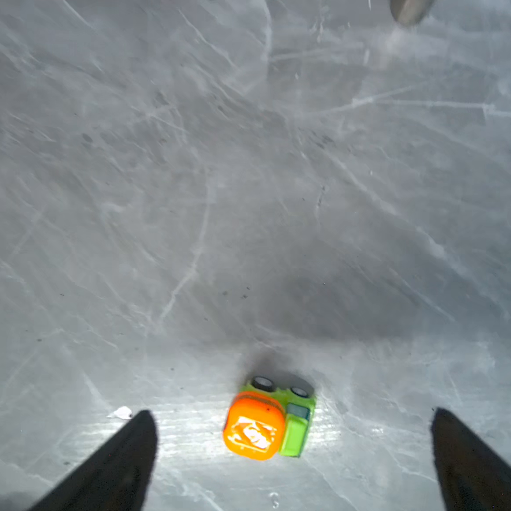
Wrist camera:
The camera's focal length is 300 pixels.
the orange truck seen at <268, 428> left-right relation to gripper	Left
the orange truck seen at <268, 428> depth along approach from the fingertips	3.4 cm
